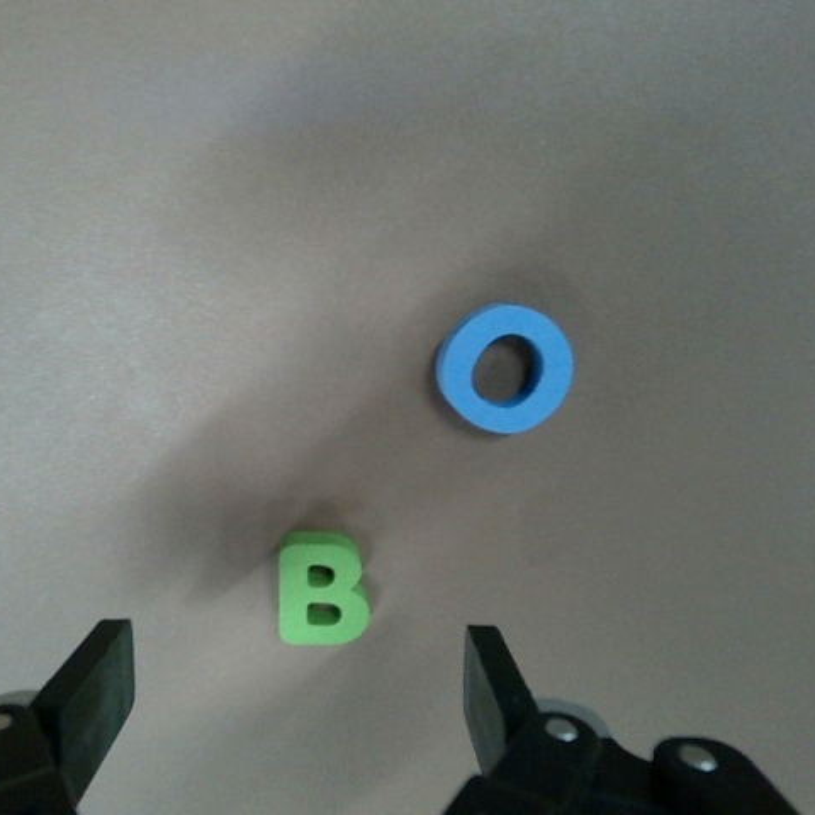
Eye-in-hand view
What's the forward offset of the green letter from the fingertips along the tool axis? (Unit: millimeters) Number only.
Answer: 21
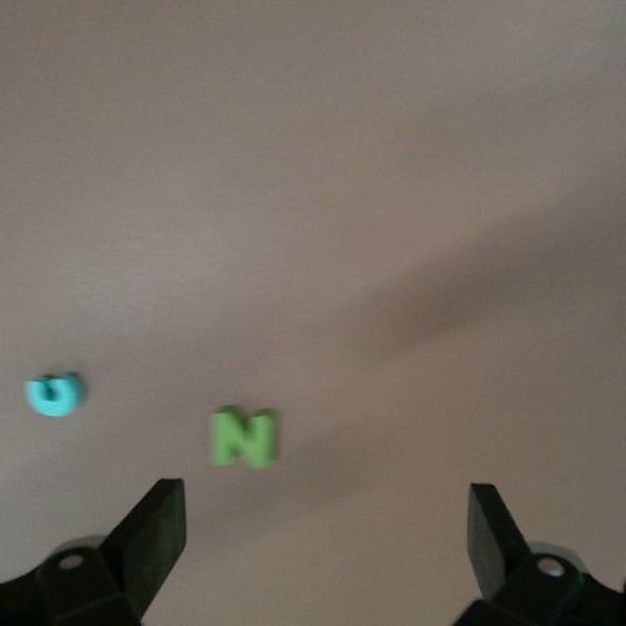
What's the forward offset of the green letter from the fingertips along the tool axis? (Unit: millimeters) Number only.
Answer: 110
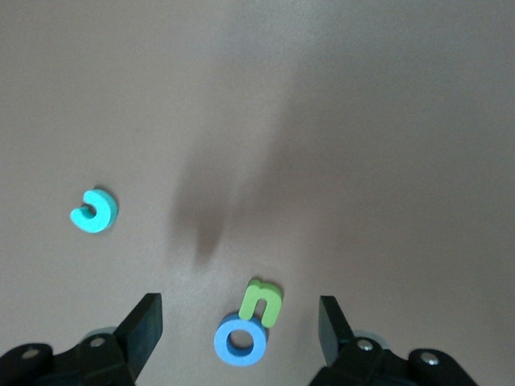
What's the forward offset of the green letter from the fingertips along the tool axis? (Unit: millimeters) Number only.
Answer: 24
